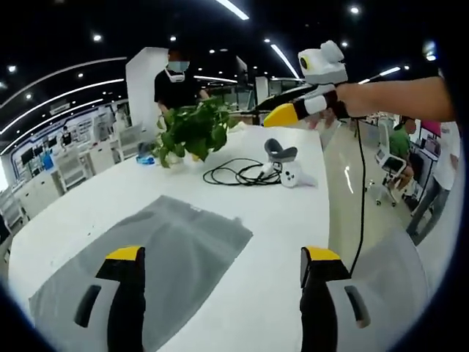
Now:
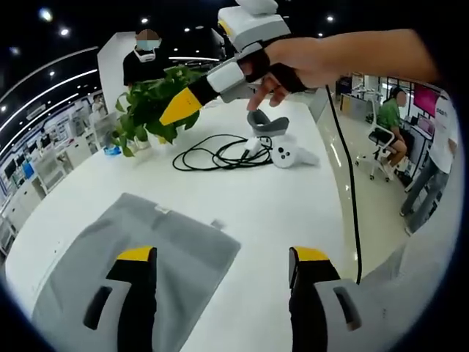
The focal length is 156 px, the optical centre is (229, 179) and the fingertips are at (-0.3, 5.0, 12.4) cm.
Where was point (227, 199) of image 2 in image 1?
[245, 205]
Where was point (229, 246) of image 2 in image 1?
[244, 234]
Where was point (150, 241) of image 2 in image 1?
[187, 229]
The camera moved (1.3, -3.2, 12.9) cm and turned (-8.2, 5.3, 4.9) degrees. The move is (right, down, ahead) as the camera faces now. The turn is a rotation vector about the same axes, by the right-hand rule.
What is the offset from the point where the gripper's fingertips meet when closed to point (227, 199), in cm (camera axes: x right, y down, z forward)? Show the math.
In image 1: (245, 205)
Lens distortion: small
With the camera's turn undone = (245, 205) rotated by (8.2, -5.3, -4.9) degrees = (232, 182)
Disparity in y = 182 - 199 = -17 px
Pixels from centre = 182 - 179 = 3 px
Depth = (focal length * move down - pixels from centre * move ahead) / disparity = (156 * (-3.2) - 3 * 12.9) / (-17) = (-499.2 - 38.7) / (-17) = -537.9 / (-17) = 31.6 cm
Right of the camera = (x - centre x) * depth / focal length = (227 - 229) * 31.6 / 156 = -0.4 cm
Down from the camera = (y - centre y) * depth / focal length = (199 - 179) * 31.6 / 156 = 4.1 cm
Offset = (right, down, depth) - fingertips = (-0.4, 4.1, 31.6) - (-0.3, 5.0, 12.4) = (-0.1, -0.9, 19.2) cm
Between the fingers? no
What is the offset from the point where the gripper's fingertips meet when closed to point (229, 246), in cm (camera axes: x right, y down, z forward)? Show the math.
In image 1: (244, 234)
Lens distortion: small
With the camera's turn undone = (244, 234) rotated by (8.2, -5.3, -4.9) degrees = (233, 209)
Disparity in y = 209 - 246 = -37 px
Pixels from centre = 209 - 179 = 30 px
Depth = (focal length * move down - pixels from centre * move ahead) / disparity = (156 * (-3.2) - 30 * 12.9) / (-37) = (-499.2 - 387) / (-37) = -886.2 / (-37) = 24.0 cm
Right of the camera ~ -0.1 cm
Down from the camera ~ 11.1 cm
Offset = (right, down, depth) - fingertips = (-0.1, 11.1, 24.0) - (-0.3, 5.0, 12.4) = (0.2, 6.1, 11.6) cm
Between the fingers? no
